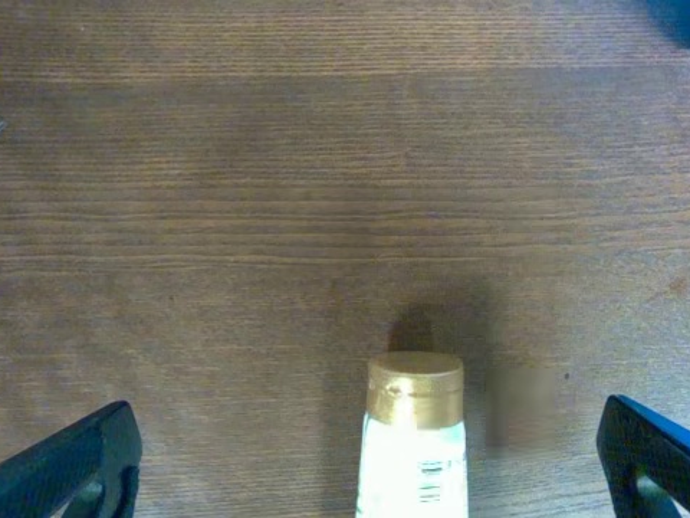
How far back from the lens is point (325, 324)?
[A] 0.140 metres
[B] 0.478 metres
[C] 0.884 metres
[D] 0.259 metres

[D] 0.259 metres

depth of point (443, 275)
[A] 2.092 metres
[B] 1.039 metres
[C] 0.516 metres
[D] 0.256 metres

[D] 0.256 metres

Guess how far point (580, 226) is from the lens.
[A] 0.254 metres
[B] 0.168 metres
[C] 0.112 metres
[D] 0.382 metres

[A] 0.254 metres

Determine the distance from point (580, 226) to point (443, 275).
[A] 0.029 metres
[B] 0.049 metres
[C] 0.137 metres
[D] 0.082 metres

[D] 0.082 metres

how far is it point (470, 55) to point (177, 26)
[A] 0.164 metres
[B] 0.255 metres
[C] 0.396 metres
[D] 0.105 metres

[A] 0.164 metres

